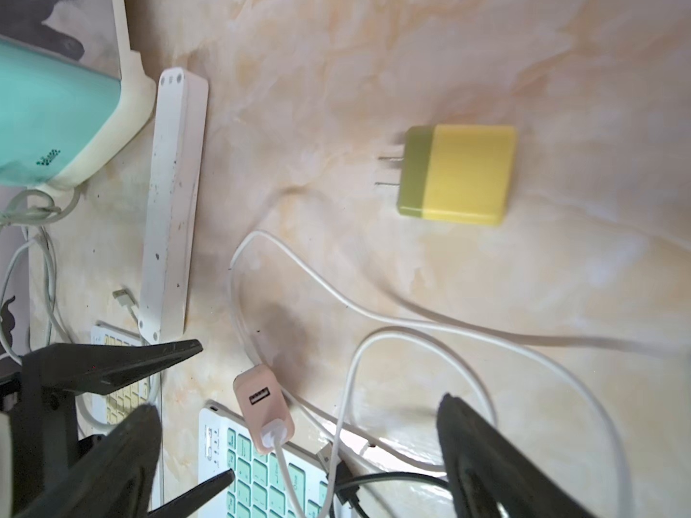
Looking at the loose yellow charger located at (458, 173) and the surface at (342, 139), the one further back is the surface at (342, 139).
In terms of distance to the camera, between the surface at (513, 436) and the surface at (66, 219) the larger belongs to the surface at (66, 219).
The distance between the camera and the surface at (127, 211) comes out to 335 millimeters.
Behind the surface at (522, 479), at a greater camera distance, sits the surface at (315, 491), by 157 millimeters.
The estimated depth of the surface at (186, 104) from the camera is 244 millimeters.
